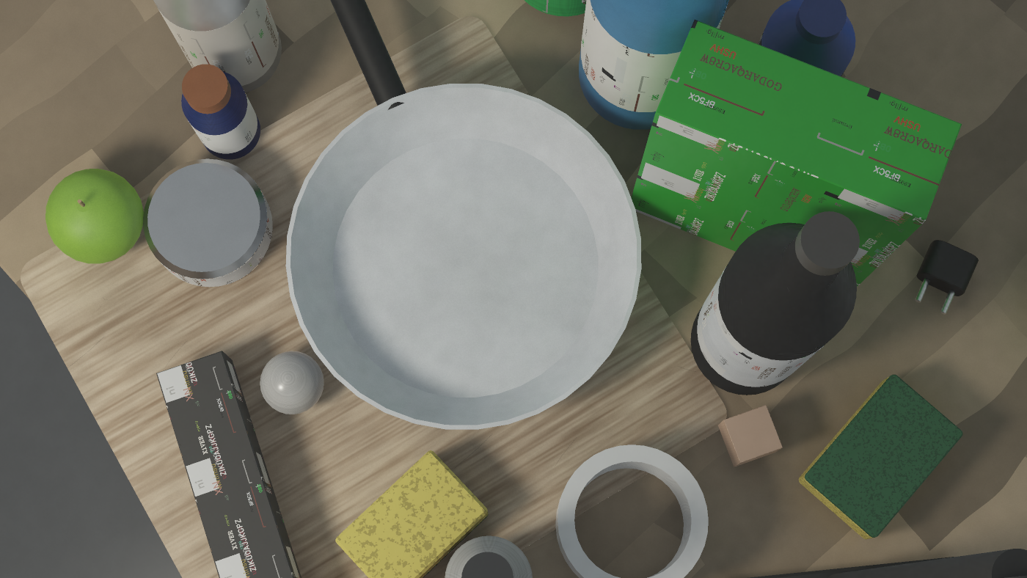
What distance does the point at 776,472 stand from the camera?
1088 millimetres

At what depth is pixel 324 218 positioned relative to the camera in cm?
110.3

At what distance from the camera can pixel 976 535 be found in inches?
42.51

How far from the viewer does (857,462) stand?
106.0cm

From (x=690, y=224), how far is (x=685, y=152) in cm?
14.8

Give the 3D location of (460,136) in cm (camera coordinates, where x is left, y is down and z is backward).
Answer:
(3.8, -10.8, -113.0)

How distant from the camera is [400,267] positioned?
1112mm

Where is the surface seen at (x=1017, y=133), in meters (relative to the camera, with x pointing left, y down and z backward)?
(-0.360, -0.111, -1.138)

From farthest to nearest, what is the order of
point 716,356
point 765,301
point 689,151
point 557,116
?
1. point 557,116
2. point 716,356
3. point 689,151
4. point 765,301

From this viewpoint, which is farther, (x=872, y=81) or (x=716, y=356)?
(x=872, y=81)

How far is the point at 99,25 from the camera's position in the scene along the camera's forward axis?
1153 millimetres

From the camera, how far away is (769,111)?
914 mm

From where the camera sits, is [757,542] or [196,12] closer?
[196,12]

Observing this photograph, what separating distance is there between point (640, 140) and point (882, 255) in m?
0.22

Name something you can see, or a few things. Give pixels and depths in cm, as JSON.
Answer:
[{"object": "box", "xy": [786, 150], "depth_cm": 90.9}, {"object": "ball", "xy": [292, 382], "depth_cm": 105.6}]

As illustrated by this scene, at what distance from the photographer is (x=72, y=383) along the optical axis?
1911mm

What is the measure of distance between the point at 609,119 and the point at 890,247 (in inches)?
9.74

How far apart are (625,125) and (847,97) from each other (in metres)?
0.24
